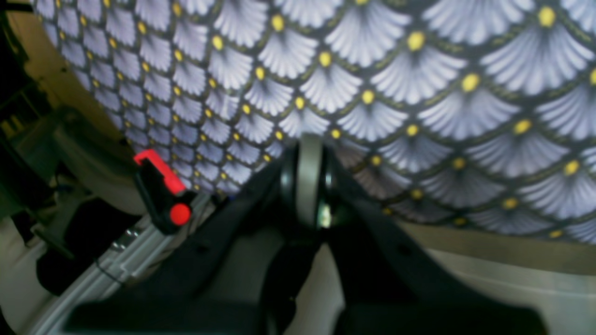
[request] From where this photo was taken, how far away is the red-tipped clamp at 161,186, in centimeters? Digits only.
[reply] 27.1
